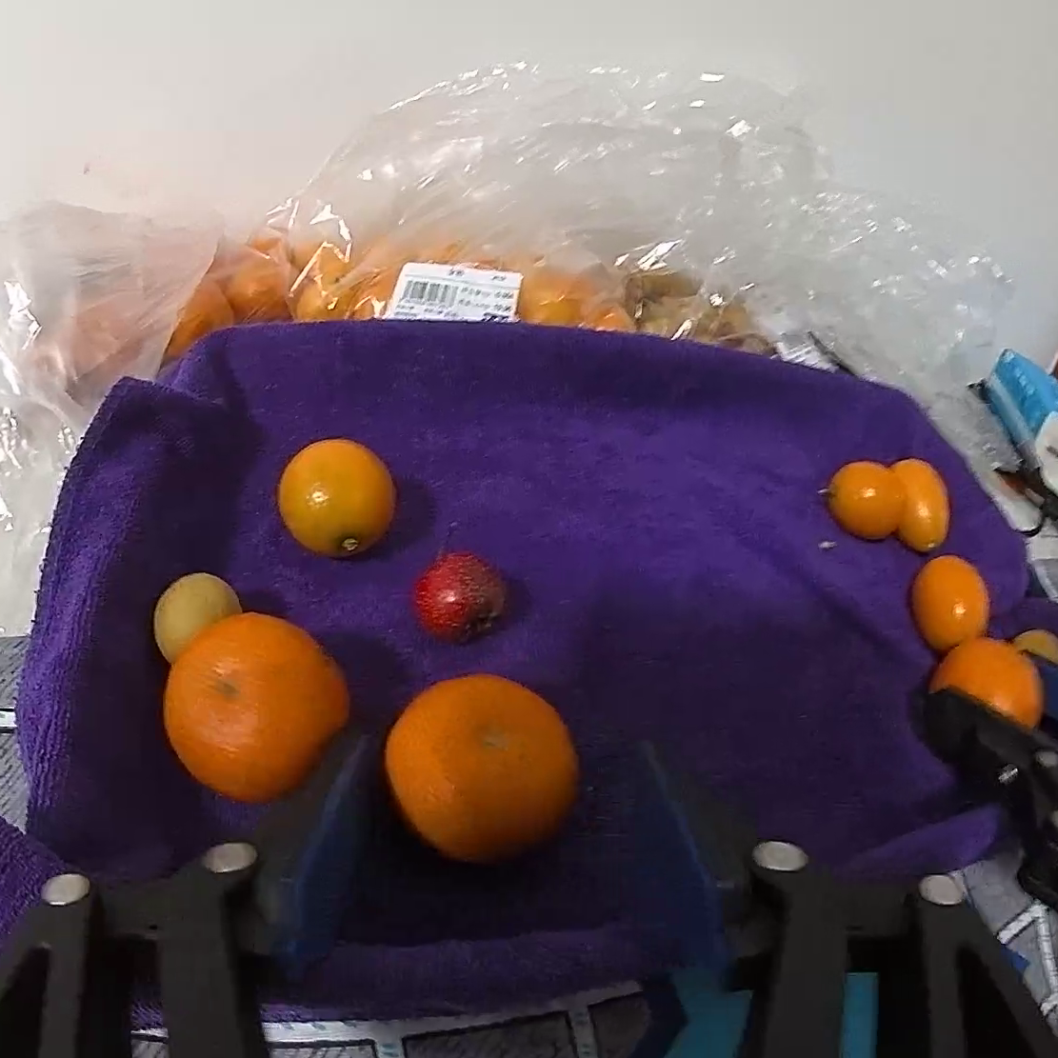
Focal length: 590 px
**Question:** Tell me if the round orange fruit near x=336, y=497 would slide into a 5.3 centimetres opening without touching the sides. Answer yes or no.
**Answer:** Yes

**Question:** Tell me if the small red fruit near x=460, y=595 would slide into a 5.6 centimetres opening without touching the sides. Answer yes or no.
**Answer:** Yes

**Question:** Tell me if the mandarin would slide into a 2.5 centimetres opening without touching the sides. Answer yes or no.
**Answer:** No

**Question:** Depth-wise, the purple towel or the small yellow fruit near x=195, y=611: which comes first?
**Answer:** The small yellow fruit

